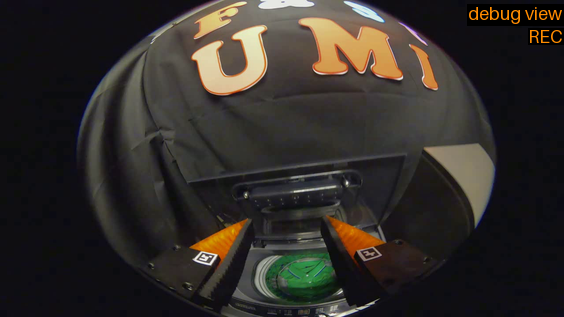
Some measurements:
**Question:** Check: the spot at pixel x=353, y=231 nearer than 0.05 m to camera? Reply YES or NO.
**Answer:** NO

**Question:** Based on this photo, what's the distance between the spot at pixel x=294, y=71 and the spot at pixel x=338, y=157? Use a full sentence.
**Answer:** The Euclidean distance from the spot at pixel x=294, y=71 to the spot at pixel x=338, y=157 measures 0.433 m.

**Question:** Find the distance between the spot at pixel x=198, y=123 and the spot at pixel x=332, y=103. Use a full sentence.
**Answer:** The spot at pixel x=198, y=123 and the spot at pixel x=332, y=103 are 0.588 m apart.

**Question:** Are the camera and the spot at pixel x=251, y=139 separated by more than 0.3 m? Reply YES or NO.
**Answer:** YES

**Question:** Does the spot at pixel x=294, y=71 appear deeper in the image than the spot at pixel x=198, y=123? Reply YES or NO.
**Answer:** NO

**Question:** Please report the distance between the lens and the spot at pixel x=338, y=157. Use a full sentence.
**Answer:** The spot at pixel x=338, y=157 lies at roughly 0.584 m from the camera.

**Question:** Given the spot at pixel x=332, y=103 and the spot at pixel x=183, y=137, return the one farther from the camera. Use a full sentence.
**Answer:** Between the spot at pixel x=332, y=103 and the spot at pixel x=183, y=137, the object deeper in the scene is the spot at pixel x=183, y=137.

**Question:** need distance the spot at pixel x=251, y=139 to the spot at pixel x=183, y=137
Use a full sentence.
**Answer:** The spot at pixel x=251, y=139 and the spot at pixel x=183, y=137 are 0.349 m apart.

